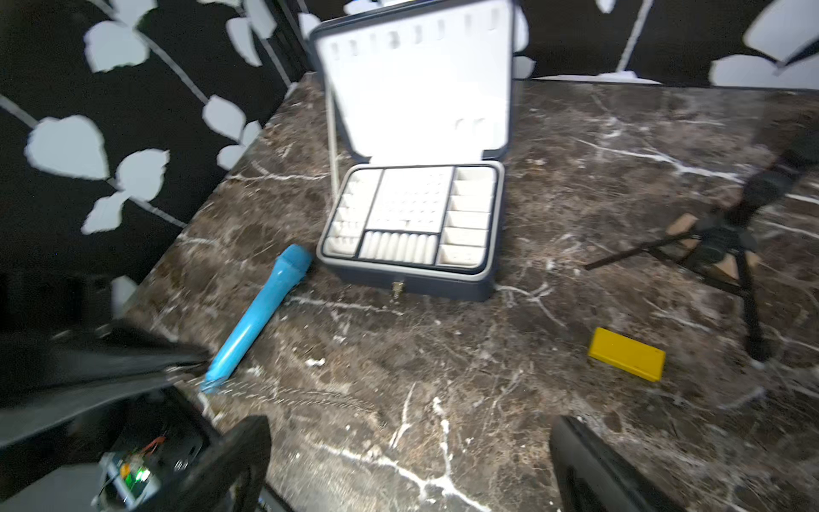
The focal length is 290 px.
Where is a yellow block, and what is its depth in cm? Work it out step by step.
Location: (627, 353)
Endpoints: (622, 369), (633, 340)
Size in pixels = √((633 - 622)² + (369 - 340)²) = 31 px
Physical size ≈ 3.2 cm
Depth = focal length · physical size / size in pixels = 290 · 3.2 / 31 = 29.9 cm
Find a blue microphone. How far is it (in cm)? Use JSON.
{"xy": [261, 314], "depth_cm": 43.5}
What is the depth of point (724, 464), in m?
0.252
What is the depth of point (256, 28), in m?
0.670
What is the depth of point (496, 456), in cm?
30.1
